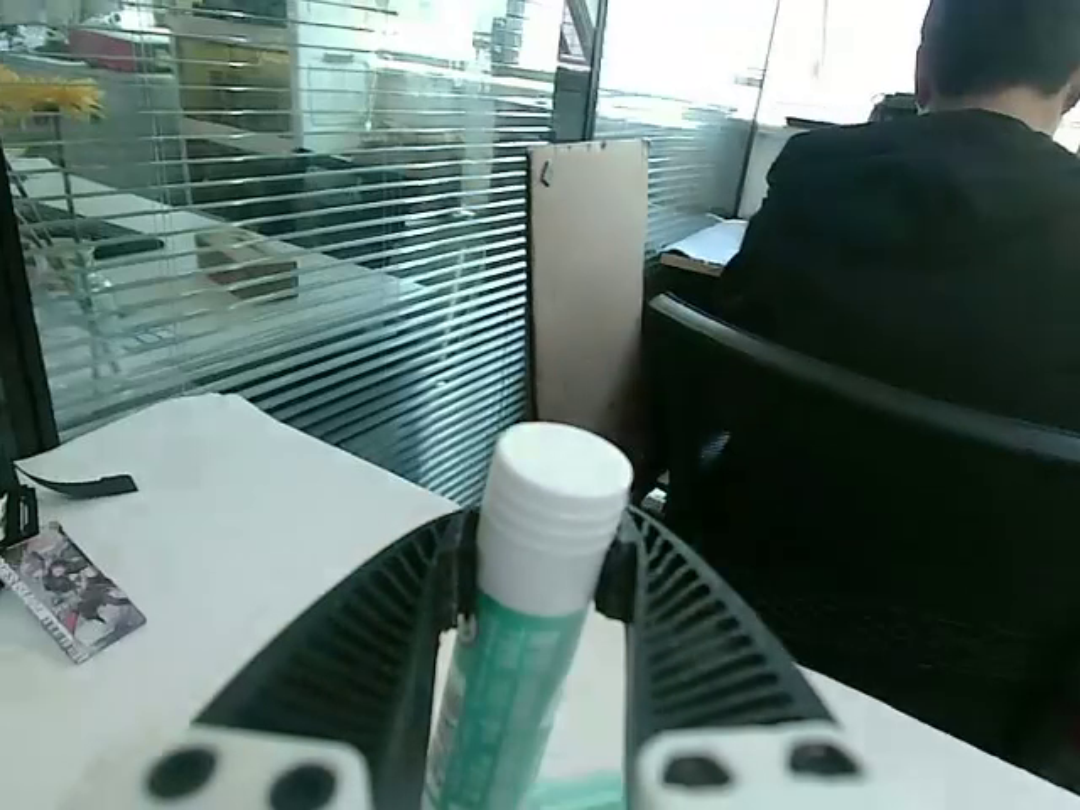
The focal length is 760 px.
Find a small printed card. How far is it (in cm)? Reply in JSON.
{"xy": [68, 591], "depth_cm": 51.5}
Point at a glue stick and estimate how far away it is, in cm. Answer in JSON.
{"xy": [515, 675], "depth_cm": 12.2}
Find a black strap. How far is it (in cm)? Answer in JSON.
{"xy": [76, 486], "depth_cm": 64.8}
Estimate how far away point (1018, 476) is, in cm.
57.6
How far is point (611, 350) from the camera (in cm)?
155.3
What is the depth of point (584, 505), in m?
0.109
